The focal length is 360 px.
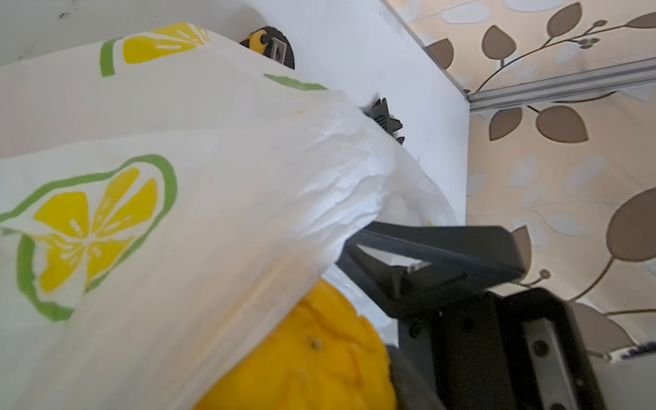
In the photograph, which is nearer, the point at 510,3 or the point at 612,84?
the point at 510,3

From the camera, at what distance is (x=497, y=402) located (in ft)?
0.499

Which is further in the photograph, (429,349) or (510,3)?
(510,3)

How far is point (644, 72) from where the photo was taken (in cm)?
72.8

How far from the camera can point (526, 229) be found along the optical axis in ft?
2.684

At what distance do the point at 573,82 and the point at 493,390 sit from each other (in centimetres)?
81.5

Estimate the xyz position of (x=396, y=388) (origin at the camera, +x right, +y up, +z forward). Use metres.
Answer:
(0.014, -0.037, 0.085)

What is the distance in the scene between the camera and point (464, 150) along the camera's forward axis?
824 millimetres

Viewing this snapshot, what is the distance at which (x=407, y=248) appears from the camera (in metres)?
0.138

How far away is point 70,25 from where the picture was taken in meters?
0.220

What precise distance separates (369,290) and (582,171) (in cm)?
77.7

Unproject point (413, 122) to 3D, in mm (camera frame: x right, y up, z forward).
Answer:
(145, 137, 646)

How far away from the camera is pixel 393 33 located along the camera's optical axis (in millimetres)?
594

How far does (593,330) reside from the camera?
2.412 ft

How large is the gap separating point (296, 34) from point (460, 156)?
1.695 ft

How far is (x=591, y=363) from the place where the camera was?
0.145 m

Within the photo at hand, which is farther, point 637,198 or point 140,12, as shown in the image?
point 637,198

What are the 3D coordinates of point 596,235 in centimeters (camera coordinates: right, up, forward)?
(47.9, -4.5, 75.3)

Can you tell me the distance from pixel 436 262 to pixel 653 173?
0.777 metres

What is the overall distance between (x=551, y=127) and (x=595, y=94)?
89 millimetres

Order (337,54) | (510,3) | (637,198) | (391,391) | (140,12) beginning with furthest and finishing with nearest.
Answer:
(637,198) > (510,3) > (337,54) > (140,12) > (391,391)

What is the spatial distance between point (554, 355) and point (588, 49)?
2.446 ft

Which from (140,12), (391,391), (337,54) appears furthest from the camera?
(337,54)
